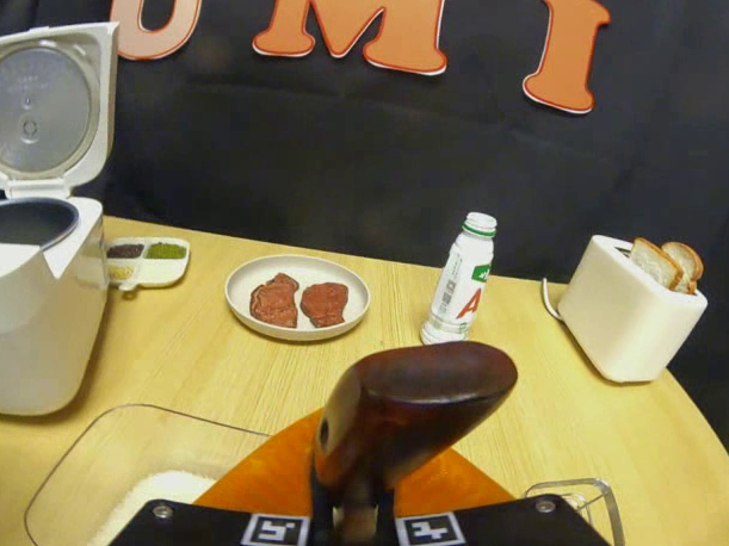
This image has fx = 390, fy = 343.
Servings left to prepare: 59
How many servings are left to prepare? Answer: There are 59 servings left to prepare.
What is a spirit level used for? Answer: Checking if surfaces are level
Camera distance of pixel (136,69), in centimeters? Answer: 61.9
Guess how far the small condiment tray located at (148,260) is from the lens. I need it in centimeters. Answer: 58.1
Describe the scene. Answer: A light wooden table holds kitchen items, including an open rice cooker, a plate of meat, a white bottle and a toaster with bread. A dark cloth with large orange letters hangs behind it. The gripper in front holds something with a dark brown handle.
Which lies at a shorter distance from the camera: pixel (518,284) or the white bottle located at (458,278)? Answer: white bottle located at (458,278)
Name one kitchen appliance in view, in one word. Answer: Toaster
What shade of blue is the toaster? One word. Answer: White
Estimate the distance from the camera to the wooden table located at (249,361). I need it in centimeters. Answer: 42.9
